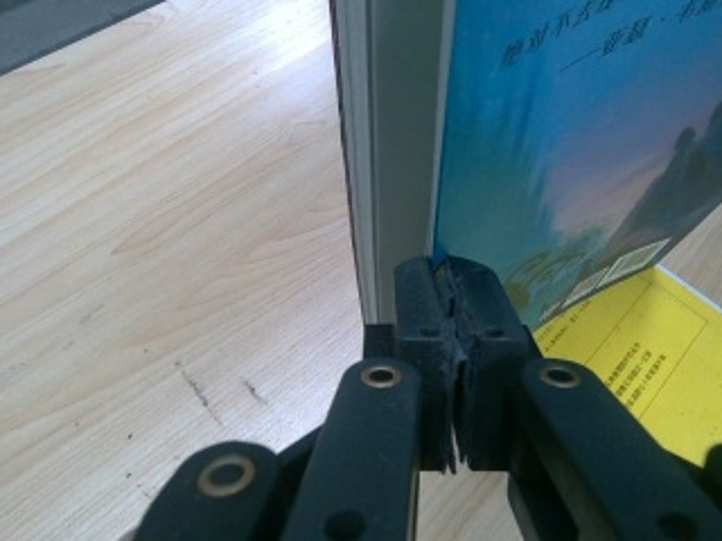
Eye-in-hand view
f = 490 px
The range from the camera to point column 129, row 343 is 26.2 cm.
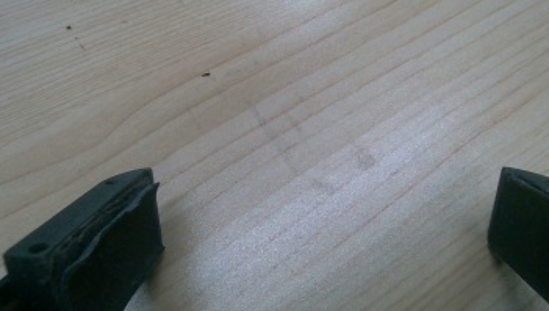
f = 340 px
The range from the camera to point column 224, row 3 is 14.3 cm.
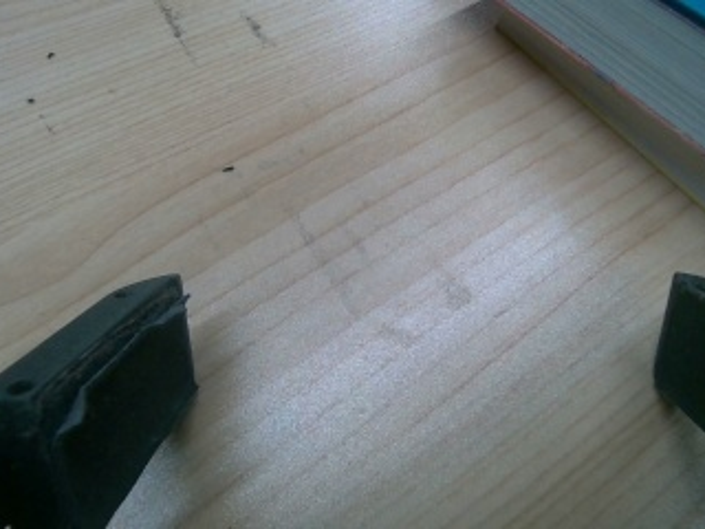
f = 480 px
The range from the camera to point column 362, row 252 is 11.1 cm.
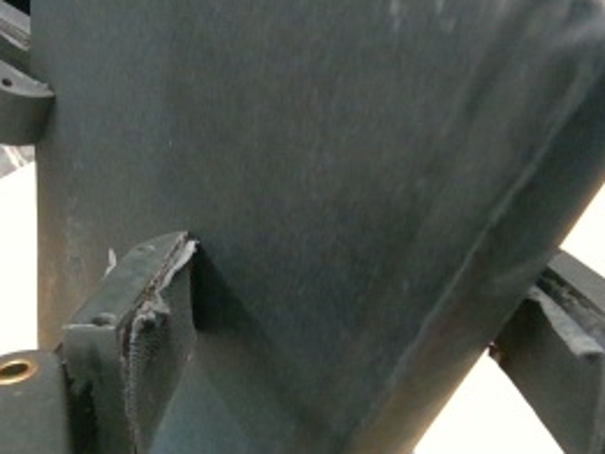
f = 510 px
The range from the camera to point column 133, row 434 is 6.4 cm.
